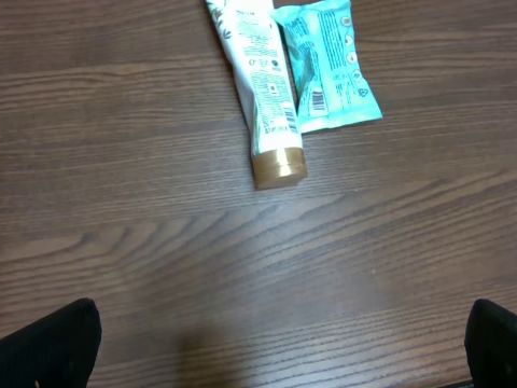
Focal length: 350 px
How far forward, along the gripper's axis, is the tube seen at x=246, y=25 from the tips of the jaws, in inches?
11.7 inches.

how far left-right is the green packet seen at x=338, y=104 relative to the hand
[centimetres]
Right by 6.0 centimetres.

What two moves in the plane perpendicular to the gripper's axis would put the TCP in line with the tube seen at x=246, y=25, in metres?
Left by 0.030 metres, then up by 0.071 metres.

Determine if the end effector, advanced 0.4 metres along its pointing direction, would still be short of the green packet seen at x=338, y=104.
No.

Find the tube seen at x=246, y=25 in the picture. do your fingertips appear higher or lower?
Lower.

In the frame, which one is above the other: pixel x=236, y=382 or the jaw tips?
The jaw tips.

